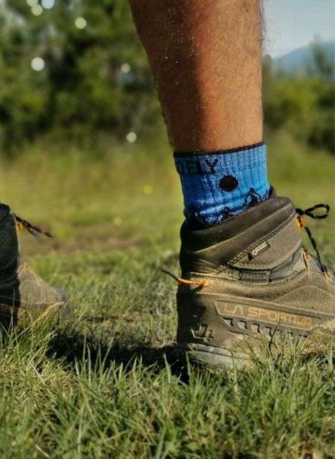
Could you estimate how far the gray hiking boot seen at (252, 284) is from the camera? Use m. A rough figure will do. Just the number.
1.14

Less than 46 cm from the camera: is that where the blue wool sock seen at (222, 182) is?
no

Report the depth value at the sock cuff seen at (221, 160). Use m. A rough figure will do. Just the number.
1.11

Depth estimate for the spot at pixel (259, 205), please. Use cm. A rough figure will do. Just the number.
114

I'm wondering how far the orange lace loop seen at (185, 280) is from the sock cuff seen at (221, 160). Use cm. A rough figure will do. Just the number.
13

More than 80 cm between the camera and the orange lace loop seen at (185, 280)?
yes

